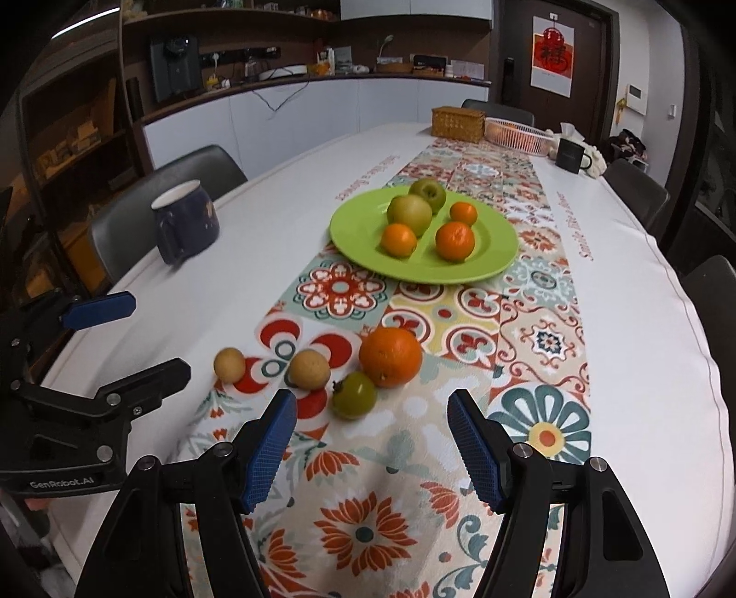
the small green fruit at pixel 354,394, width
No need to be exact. Roughly 32 mm.
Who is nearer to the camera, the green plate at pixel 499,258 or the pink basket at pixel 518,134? The green plate.
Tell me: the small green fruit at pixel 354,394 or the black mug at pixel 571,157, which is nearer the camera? The small green fruit.
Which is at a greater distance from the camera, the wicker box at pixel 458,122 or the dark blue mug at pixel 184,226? The wicker box.
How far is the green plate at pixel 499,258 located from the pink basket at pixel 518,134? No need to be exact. Roughly 710 mm.
